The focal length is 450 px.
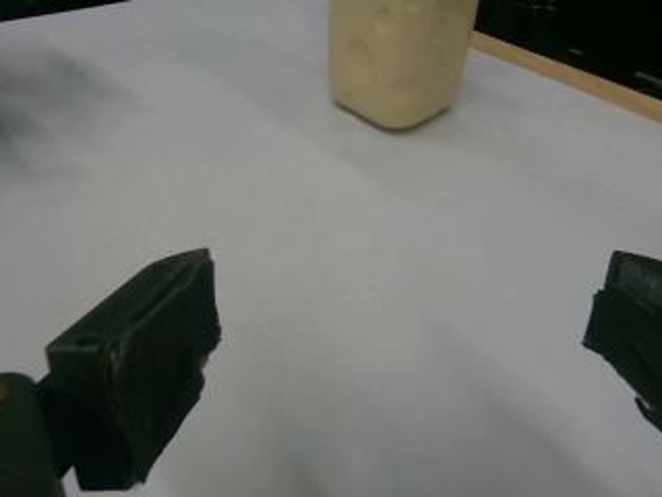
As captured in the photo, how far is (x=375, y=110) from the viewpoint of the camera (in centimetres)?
32.1

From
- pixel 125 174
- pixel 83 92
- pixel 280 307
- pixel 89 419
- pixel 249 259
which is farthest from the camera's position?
pixel 83 92

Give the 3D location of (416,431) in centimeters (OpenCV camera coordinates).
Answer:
(3.4, 7.3, 17.7)

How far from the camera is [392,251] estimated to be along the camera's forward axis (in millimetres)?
246

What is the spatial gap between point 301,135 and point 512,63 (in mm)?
245

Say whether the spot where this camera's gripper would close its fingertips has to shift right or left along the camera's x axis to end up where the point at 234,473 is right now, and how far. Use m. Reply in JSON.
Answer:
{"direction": "left", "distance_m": 0.051}

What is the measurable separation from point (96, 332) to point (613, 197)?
0.313 metres

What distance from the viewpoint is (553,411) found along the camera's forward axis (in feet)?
0.595

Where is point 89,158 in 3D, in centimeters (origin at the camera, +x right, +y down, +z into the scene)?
(-15.7, -5.9, 30.3)

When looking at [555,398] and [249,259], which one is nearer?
[555,398]

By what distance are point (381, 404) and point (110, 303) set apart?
13.8cm

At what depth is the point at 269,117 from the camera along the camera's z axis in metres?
0.345

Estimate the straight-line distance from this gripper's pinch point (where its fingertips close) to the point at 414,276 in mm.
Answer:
125

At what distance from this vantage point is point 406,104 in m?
0.310

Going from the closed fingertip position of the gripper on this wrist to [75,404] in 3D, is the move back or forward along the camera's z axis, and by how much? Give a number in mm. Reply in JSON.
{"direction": "back", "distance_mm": 49}

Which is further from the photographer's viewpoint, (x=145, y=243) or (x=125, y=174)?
(x=125, y=174)

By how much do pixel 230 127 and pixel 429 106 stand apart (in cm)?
14.6

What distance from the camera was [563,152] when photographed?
0.320 metres

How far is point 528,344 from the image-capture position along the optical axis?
8.05 inches

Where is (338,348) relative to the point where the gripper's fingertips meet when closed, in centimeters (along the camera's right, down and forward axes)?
(-1.2, 3.9, 9.1)

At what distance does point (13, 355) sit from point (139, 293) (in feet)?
0.555

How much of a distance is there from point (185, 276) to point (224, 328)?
0.136 meters

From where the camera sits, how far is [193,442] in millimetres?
174

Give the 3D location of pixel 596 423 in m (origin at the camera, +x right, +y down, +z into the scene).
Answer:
(0.109, 0.072, 0.177)

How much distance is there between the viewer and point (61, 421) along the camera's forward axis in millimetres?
64

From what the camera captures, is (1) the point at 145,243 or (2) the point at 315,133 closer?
(1) the point at 145,243

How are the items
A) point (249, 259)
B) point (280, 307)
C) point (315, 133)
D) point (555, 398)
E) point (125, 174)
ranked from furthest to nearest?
point (315, 133)
point (125, 174)
point (249, 259)
point (280, 307)
point (555, 398)
